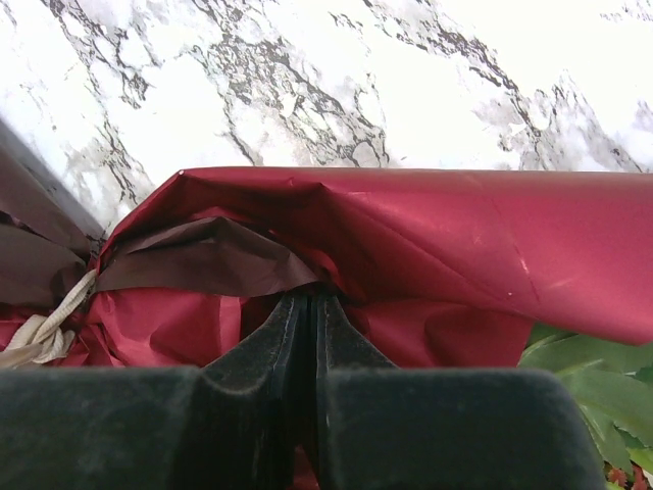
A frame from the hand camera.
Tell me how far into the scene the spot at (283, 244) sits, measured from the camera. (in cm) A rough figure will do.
13cm

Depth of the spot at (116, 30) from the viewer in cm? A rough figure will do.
15cm

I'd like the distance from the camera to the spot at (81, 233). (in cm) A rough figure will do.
15cm

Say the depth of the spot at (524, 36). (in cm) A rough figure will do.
15cm

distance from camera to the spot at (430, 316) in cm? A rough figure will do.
12cm

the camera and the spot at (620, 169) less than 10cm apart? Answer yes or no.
no

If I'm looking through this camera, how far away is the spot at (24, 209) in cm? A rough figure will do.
14cm

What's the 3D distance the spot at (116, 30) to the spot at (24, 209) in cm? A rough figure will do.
7cm

